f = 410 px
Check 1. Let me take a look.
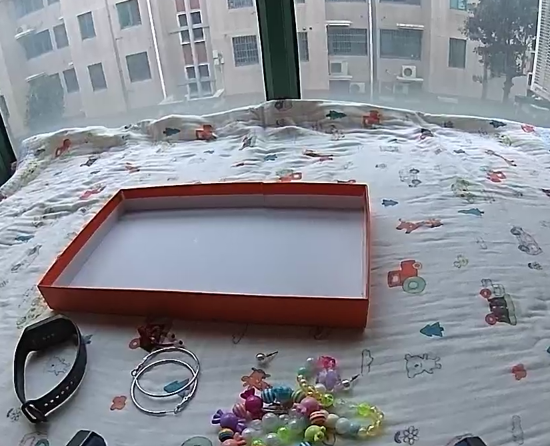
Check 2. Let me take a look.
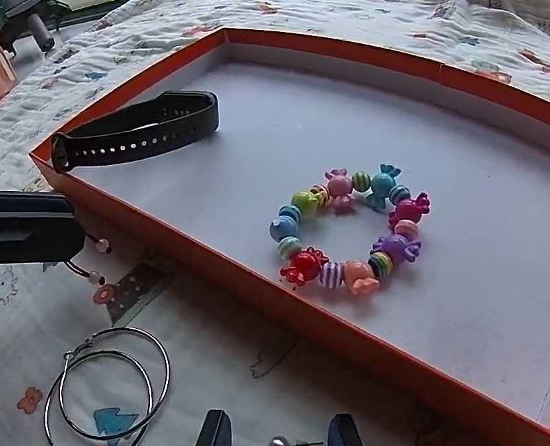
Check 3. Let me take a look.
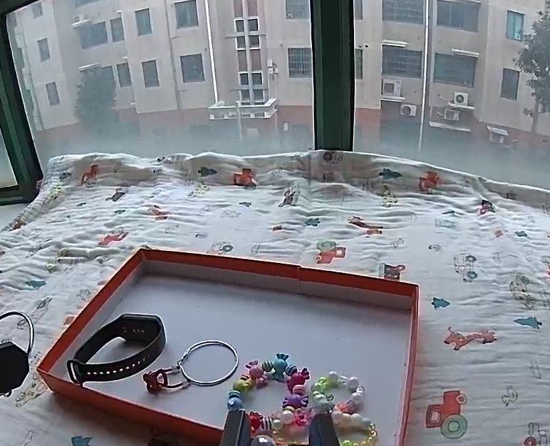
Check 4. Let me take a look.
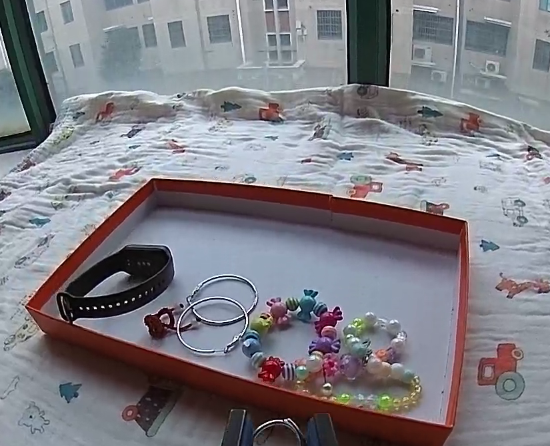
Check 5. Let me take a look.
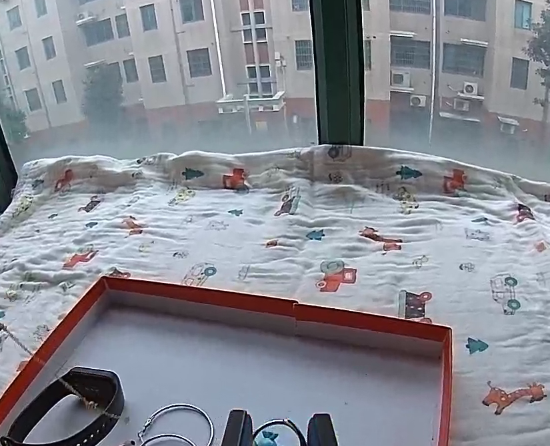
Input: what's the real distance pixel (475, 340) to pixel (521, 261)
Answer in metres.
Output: 0.130 m
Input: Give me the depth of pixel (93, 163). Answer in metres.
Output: 0.576 m
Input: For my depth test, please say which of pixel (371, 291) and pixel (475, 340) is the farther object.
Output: Pixel (371, 291)
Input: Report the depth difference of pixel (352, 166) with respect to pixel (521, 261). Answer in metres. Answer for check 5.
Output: 0.129 m
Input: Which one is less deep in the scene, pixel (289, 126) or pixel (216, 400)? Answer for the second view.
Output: Pixel (216, 400)
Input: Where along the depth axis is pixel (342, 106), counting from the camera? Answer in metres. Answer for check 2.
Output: 0.253 m
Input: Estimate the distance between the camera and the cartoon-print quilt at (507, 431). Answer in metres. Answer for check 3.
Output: 0.245 m
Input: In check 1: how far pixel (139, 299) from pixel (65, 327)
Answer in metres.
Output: 0.075 m
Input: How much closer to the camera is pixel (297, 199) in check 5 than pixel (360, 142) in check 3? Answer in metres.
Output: 0.156 m
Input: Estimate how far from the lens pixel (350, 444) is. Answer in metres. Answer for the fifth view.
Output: 0.221 m
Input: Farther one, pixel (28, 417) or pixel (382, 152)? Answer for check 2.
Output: Pixel (382, 152)
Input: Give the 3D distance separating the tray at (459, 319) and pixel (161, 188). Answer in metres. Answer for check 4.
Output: 0.304 m
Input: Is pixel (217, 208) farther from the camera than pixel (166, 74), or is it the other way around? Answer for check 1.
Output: Pixel (166, 74)
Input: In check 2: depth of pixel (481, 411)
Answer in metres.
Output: 0.095 m
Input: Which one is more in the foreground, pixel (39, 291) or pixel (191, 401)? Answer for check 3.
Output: Pixel (191, 401)
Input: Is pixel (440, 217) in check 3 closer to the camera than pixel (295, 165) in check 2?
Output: No
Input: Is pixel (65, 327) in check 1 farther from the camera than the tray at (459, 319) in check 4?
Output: Yes
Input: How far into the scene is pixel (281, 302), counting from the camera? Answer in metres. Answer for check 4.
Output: 0.275 m
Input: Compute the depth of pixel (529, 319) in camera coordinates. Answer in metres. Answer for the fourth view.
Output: 0.254 m
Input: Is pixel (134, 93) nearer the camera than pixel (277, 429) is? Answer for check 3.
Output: No
